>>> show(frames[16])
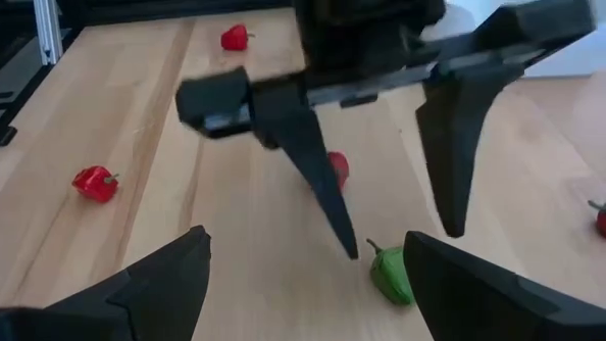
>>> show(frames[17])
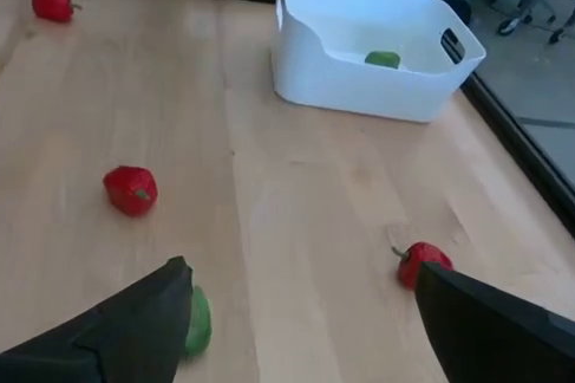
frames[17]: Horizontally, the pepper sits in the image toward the left.
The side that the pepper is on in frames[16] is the left.
